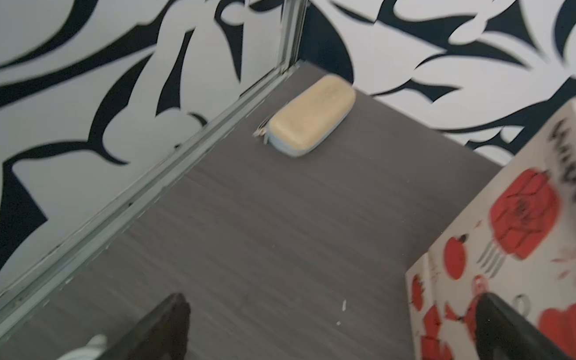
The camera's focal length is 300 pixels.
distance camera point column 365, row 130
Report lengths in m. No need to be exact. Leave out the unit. 0.51
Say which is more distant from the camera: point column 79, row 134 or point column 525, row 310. point column 79, row 134
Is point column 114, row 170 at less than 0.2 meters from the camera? Nope.
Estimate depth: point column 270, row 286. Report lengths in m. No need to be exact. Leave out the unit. 0.34
